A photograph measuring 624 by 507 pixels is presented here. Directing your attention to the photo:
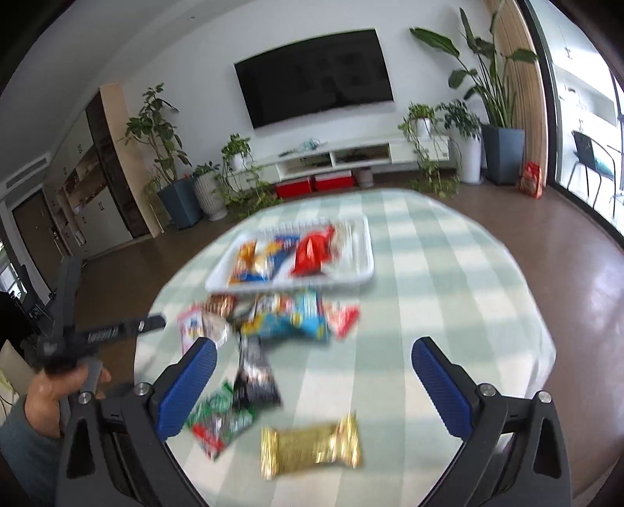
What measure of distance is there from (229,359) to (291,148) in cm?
206.9

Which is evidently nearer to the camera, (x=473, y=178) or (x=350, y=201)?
(x=350, y=201)

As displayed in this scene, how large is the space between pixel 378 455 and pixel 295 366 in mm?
133

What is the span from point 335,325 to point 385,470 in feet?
0.546

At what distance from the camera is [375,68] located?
4.480 feet

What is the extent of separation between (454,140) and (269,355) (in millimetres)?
2025

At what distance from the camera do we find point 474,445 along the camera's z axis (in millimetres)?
40

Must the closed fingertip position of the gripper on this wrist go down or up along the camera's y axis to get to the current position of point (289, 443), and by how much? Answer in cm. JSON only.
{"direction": "down", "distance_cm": 11.2}

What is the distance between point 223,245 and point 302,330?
379 mm

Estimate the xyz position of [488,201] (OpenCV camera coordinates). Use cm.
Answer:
(126.3, -49.0, 133.4)

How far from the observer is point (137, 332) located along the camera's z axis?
190 mm

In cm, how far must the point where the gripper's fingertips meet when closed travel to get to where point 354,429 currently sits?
10.9

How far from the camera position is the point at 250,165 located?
189.8 cm

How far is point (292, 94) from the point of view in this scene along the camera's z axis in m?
1.603

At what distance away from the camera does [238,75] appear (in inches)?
58.63

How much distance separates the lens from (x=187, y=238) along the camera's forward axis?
2.052 m

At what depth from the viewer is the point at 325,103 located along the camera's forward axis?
5.375ft

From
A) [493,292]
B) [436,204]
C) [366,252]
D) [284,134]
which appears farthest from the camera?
[284,134]

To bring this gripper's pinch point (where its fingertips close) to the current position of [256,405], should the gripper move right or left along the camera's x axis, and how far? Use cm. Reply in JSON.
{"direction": "left", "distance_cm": 5.7}

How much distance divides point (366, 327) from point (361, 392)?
8.2cm

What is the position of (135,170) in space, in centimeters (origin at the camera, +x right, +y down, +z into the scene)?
(-207.1, -116.3, 204.3)

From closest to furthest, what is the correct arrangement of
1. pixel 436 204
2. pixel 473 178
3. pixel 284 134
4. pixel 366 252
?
pixel 366 252 < pixel 436 204 < pixel 473 178 < pixel 284 134

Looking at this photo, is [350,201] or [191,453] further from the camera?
[350,201]

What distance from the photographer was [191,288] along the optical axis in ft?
1.443

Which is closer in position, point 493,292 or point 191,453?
point 191,453

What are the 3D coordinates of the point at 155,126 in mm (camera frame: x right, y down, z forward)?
(-1564, -1423, 1679)

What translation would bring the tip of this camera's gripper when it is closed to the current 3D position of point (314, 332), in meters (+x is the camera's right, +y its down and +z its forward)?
(0.001, 0.032, 0.126)
